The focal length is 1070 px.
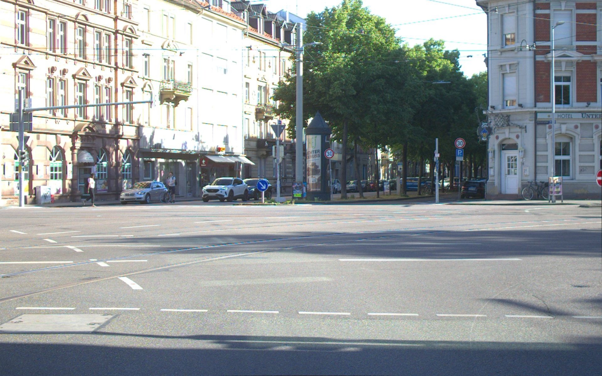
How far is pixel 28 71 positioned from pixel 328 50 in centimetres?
1946

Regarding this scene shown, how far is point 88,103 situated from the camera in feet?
190

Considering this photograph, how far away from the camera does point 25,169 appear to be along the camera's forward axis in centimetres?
6130

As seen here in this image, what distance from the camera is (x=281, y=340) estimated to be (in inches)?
362

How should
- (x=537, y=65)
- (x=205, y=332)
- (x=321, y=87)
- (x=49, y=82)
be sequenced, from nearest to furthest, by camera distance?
1. (x=205, y=332)
2. (x=537, y=65)
3. (x=49, y=82)
4. (x=321, y=87)

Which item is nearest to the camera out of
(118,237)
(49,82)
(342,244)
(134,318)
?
(134,318)

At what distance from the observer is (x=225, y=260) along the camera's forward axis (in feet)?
55.7

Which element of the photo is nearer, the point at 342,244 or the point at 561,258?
the point at 561,258

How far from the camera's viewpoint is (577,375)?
793 centimetres

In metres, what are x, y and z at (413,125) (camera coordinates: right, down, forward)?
(7.94, -4.07, 74.82)

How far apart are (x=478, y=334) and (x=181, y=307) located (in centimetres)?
319

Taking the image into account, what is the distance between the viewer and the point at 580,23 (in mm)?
57597

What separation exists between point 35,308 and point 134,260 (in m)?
5.75

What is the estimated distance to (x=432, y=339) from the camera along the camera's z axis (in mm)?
9529

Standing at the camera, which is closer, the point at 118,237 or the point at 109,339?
the point at 109,339

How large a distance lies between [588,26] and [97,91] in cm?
3118

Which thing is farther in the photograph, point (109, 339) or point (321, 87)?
point (321, 87)

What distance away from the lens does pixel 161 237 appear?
22345 millimetres

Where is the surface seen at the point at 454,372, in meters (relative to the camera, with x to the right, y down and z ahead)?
(1.16, 1.40, 8.03)

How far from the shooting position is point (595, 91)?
57488mm

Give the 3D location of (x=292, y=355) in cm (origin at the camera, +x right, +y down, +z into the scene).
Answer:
(-6, 136, 856)

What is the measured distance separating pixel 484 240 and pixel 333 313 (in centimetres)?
1113

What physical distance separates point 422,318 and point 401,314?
0.31m
